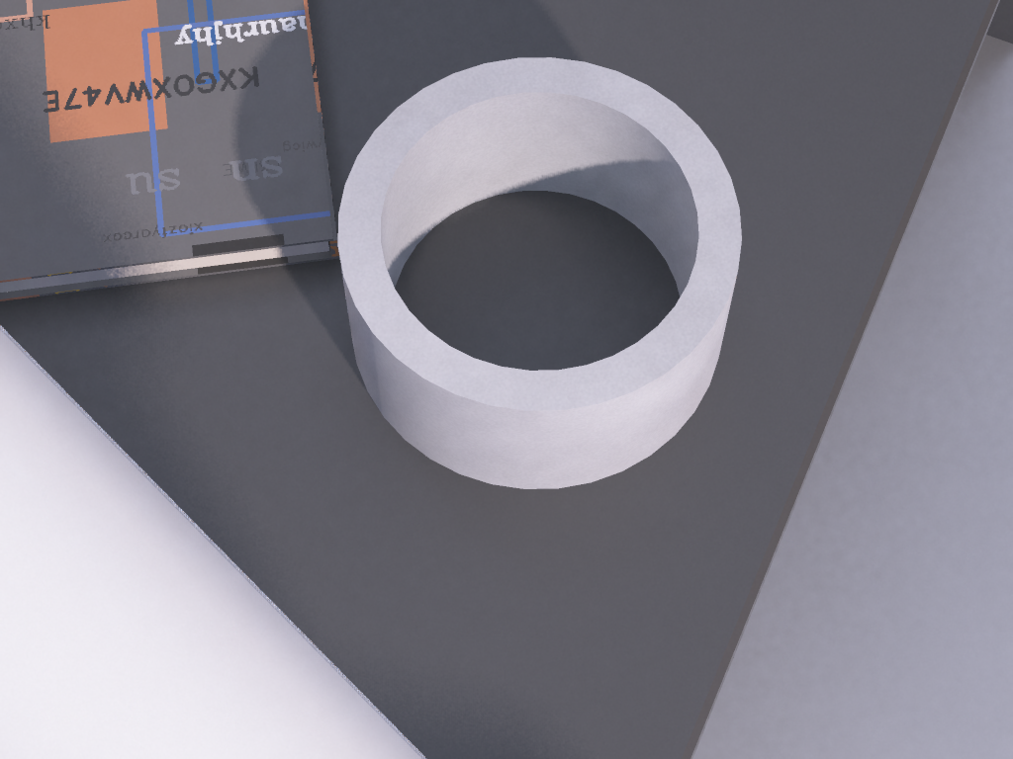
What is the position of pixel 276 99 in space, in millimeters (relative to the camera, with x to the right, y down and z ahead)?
(-61, -75, 549)

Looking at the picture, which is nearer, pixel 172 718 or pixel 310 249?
pixel 172 718

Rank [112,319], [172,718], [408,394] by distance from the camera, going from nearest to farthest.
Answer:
[172,718] → [408,394] → [112,319]

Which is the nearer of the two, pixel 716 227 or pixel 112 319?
pixel 716 227

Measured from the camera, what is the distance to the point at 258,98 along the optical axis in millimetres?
549

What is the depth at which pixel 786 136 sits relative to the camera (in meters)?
0.558

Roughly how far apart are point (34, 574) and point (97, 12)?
382mm

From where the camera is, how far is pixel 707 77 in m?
0.566

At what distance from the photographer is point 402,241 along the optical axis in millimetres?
530

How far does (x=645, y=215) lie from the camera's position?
53.7 centimetres

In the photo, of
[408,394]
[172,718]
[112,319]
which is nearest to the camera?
[172,718]

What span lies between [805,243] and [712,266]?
0.215ft

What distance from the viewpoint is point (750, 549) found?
1.665 ft

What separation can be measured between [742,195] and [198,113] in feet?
0.481

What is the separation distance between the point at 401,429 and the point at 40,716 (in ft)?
1.038

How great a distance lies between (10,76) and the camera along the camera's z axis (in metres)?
0.551

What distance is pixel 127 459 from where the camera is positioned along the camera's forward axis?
0.220 meters

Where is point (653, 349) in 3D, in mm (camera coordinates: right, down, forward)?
(34, -7, 477)

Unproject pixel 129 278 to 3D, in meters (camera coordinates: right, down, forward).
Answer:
(-0.098, -0.026, 0.537)

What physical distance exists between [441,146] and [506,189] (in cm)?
3.9

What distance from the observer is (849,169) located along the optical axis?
1.816ft

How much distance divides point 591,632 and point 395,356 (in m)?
0.084

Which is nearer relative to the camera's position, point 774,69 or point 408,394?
point 408,394
